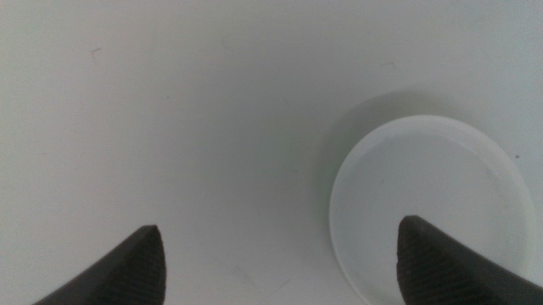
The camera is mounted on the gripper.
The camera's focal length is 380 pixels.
The z-distance from the camera to the bowl near [424, 186] is 36.9 cm.
The actual distance between the spot at [47, 62] and the bowl near [424, 186] is close to 36.4 cm.
The depth of the spot at [355, 30] is 39.3 cm.
The spot at [490, 23] is at a depth of 42.3 cm.
The camera sees the spot at [390, 156] at a depth of 36.9 cm.
The spot at [355, 30] lies at a distance from the spot at [390, 156] of about 13.3 cm.
The straight-line distance between the spot at [172, 150] and the spot at [86, 139] is 7.3 cm.
The spot at [172, 150] appears at a camera distance of 34.3 cm.
